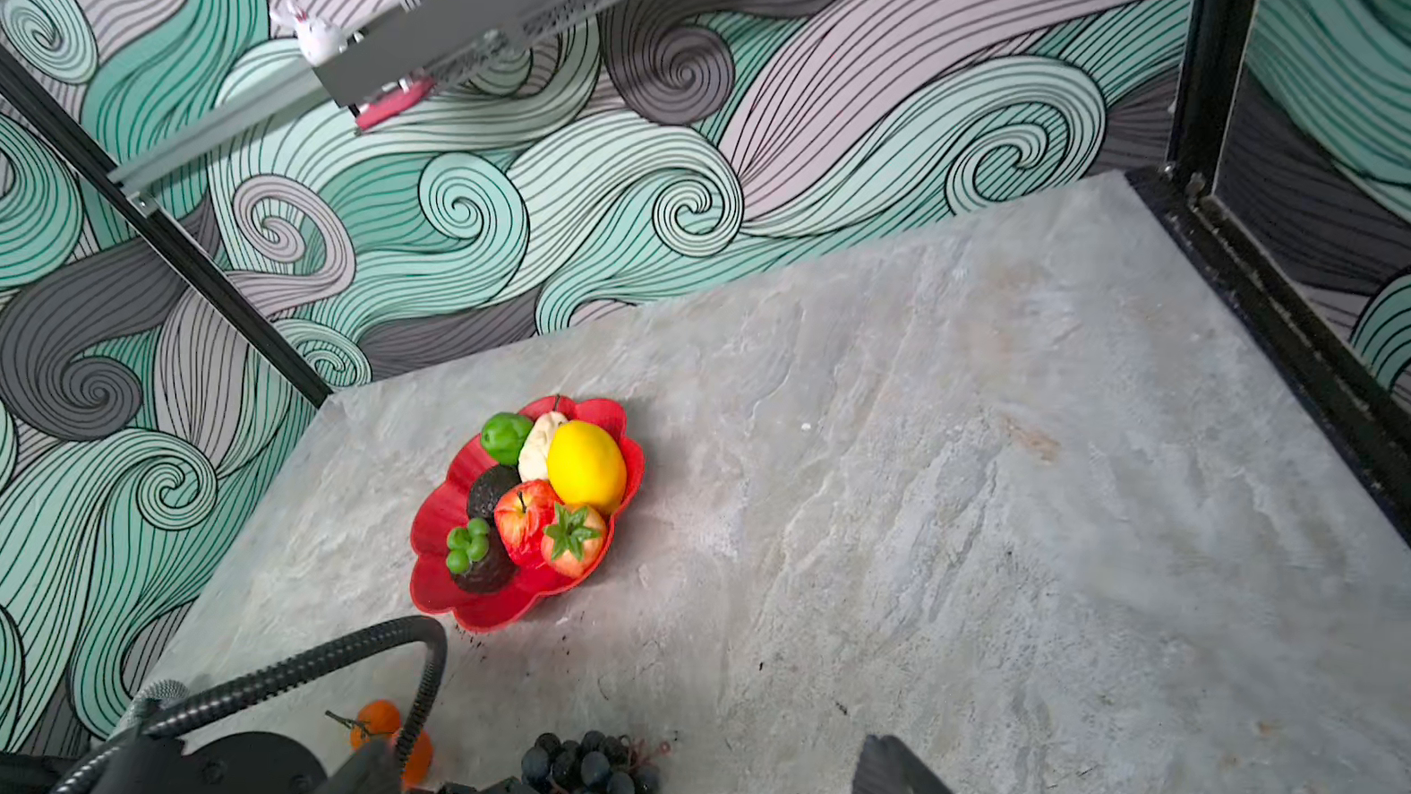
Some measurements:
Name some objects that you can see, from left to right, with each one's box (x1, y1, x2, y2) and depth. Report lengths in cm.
- red plate: [410, 396, 645, 633]; 56.1 cm
- dark avocado: [452, 522, 516, 594]; 55.3 cm
- dark avocado: [467, 465, 521, 522]; 60.2 cm
- green bell pepper: [481, 412, 534, 466]; 60.9 cm
- red tomato: [541, 504, 607, 578]; 48.7 cm
- yellow lemon: [547, 421, 626, 516]; 53.7 cm

